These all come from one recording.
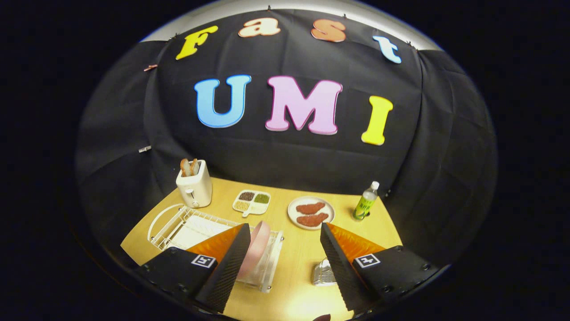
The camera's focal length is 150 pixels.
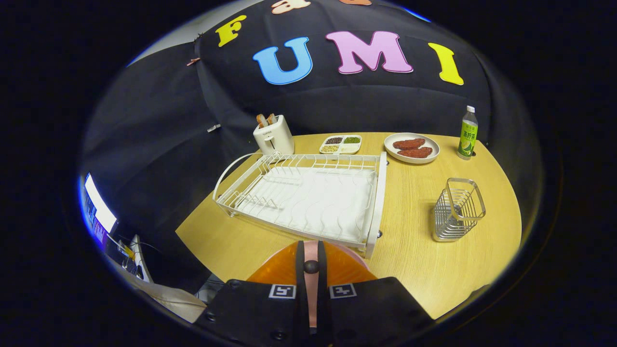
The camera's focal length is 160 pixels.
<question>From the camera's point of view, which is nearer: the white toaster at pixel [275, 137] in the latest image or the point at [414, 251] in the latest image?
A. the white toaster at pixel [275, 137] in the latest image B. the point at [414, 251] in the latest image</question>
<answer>B. the point at [414, 251] in the latest image</answer>
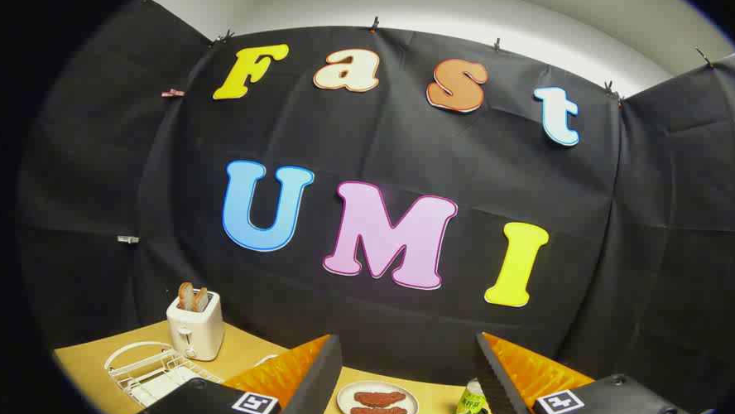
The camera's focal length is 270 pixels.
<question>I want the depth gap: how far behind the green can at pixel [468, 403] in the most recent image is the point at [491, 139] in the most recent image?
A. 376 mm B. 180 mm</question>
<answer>A. 376 mm</answer>
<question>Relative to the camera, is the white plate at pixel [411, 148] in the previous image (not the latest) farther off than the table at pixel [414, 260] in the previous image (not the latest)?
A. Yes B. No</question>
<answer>A. Yes</answer>
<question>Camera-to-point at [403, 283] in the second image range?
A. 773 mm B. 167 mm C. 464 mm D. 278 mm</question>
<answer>B. 167 mm</answer>
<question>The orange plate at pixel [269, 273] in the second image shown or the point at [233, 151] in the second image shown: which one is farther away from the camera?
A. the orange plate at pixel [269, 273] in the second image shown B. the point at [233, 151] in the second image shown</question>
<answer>B. the point at [233, 151] in the second image shown</answer>
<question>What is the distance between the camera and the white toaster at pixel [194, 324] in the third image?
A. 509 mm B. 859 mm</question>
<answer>A. 509 mm</answer>
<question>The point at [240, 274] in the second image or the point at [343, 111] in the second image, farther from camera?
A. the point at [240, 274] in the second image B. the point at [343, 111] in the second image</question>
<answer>B. the point at [343, 111] in the second image</answer>
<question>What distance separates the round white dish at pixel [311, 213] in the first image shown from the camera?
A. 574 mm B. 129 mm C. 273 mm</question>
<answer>A. 574 mm</answer>
